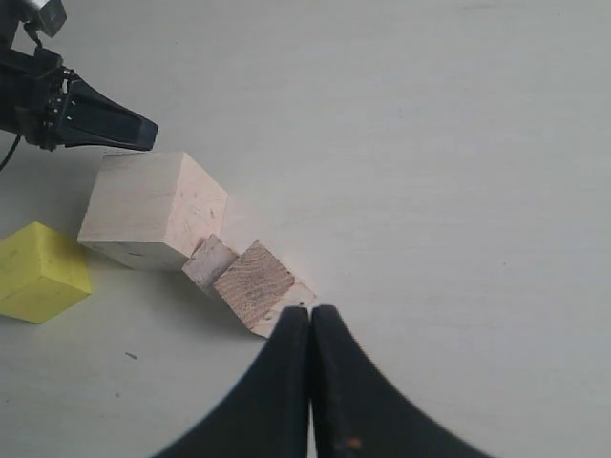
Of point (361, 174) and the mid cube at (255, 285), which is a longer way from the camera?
point (361, 174)
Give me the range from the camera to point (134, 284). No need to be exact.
438 millimeters
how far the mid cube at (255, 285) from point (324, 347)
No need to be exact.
253 millimeters
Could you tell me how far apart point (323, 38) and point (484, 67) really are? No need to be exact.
166 millimeters
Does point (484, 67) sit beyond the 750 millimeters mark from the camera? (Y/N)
N
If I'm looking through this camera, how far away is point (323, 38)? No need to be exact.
492 millimeters
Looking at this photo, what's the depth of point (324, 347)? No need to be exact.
93 millimeters
